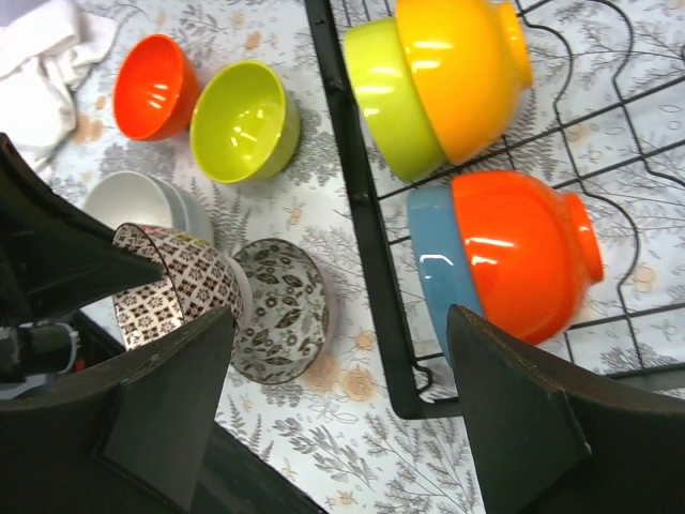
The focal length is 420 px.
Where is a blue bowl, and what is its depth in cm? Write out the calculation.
Pixel: (447, 284)
Opposite edges: (421, 279), (469, 266)
Size in pixels = √((469 − 421)² + (279 − 266)²) = 50 px
Real size ≈ 2.4 cm
Distance from the camera = focal length × real size ÷ size in pixels = 420 × 2.4 ÷ 50 = 20.2 cm
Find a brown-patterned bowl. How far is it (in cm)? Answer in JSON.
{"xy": [198, 283], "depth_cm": 24.7}
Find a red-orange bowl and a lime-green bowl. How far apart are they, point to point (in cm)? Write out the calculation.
Red-orange bowl: at (157, 86), depth ≈ 46.5 cm
Lime-green bowl: at (246, 120), depth ≈ 42.3 cm
Difference across the image ≈ 12.2 cm
Depth difference = 46.5 − 42.3 = 4.2 cm
Distance = √(difference across the image² + depth difference²) = √(12.2² + 4.2²) = 12.9 cm
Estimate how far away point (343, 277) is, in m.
0.371
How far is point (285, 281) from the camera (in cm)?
38.4
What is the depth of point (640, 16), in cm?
27.7
